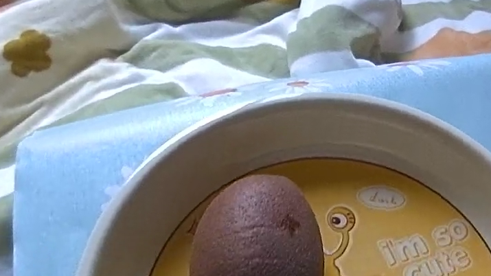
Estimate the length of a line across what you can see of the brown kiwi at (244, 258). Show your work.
True size ≈ 4.7 cm
Opposite edges: (190, 258), (323, 258)
Size in the image = 323 − 190 = 133 px
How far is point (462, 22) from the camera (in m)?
0.571
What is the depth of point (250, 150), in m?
0.190
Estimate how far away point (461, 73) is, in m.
0.257
